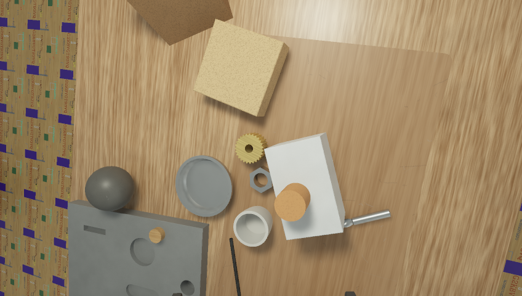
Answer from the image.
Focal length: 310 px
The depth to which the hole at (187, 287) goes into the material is 17 mm.
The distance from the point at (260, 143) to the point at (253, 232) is 110 mm.
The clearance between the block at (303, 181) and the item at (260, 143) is 13 mm.
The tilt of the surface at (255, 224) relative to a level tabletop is 0°.
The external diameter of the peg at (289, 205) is 27 mm.
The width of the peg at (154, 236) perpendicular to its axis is 18 mm.
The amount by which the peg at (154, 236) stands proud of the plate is 9 mm.
